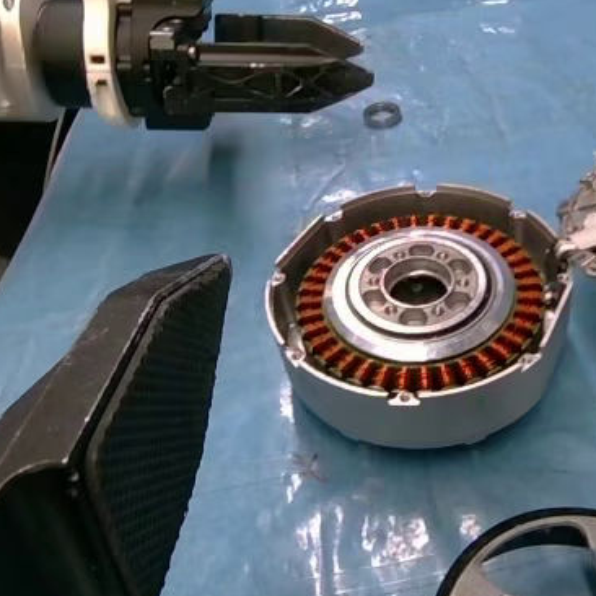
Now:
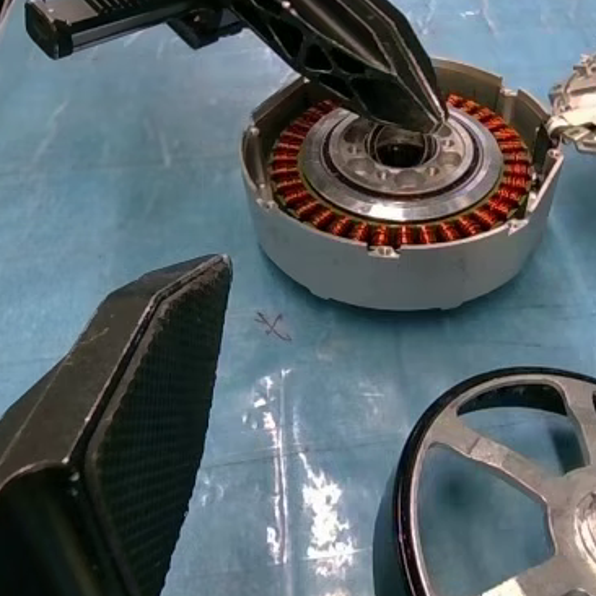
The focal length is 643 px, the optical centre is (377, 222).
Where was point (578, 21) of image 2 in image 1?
[589, 117]
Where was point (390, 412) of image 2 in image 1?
[423, 553]
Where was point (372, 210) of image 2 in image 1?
[392, 352]
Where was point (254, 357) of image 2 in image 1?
[293, 500]
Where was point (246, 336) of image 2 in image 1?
[285, 479]
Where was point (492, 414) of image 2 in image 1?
[522, 552]
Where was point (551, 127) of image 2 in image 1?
[559, 251]
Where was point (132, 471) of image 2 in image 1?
on the gripper
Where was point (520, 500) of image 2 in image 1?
out of view
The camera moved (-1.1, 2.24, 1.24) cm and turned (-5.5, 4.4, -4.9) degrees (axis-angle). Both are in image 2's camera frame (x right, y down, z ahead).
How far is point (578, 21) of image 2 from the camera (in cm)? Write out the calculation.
Same point in image 1: (589, 117)
Lens distortion: small
Without the rotation = (589, 117) rotated by (5.5, -4.4, 4.9) degrees = (550, 72)
Disparity in y = 72 - 21 = 51 px
Pixels from centre = 72 - 222 = -150 px
Depth = (focal length * move down - pixels from centre * move ahead) / disparity = (643 * 2.24 - (-150) * 1.24) / 51 = (1440.32 - (-186)) / 51 = 1626.32 / 51 = 31.9 cm
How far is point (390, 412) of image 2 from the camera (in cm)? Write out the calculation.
Same point in image 1: (423, 553)
Lens distortion: small
Without the rotation = (423, 553) rotated by (5.5, -4.4, 4.9) degrees = (348, 479)
Disparity in y = 479 - 412 = 67 px
Pixels from centre = 479 - 222 = 257 px
Depth = (focal length * move down - pixels from centre * move ahead) / disparity = (643 * 2.24 - 257 * 1.24) / 67 = (1440.32 - 318.68) / 67 = 1121.64 / 67 = 16.7 cm
